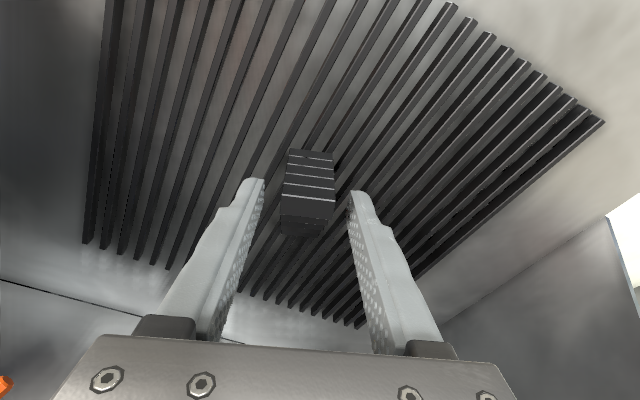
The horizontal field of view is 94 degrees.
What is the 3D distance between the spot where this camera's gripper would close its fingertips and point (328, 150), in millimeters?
30

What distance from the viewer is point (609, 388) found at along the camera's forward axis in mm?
172

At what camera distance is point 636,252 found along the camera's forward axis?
1.567 metres

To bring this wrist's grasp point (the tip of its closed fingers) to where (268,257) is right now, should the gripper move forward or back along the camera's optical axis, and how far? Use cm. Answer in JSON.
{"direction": "forward", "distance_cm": 6.8}

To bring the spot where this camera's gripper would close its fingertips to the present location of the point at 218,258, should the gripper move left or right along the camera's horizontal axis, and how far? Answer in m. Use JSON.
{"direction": "left", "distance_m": 0.025}

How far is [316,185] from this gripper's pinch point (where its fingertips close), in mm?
27

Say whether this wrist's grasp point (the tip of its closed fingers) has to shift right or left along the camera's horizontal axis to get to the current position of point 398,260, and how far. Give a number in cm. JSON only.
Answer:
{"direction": "right", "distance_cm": 3.7}

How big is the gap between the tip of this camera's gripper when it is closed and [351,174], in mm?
36

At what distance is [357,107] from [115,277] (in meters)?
0.244

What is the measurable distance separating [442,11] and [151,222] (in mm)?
217

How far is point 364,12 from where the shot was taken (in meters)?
0.136

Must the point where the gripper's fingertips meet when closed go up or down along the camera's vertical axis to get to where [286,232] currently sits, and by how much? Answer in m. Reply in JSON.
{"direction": "down", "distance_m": 0.023}

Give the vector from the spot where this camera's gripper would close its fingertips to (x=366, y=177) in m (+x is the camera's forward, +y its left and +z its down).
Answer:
(0.022, -0.038, -0.013)

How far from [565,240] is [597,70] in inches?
5.03

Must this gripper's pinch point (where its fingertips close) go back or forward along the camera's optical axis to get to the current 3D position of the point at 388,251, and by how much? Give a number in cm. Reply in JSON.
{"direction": "back", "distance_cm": 5.4}

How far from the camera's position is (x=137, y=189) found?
18.9 cm

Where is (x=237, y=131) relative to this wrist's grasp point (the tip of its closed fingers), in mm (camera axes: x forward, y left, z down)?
(4, 40, -38)

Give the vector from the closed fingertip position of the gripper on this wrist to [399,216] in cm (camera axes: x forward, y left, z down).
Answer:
(3.8, -6.3, 1.3)

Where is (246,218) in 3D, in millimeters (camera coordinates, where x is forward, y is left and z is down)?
(122, 30, 8)

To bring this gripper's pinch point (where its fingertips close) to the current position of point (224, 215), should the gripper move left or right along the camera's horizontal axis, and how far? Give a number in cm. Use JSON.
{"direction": "left", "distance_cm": 3.1}
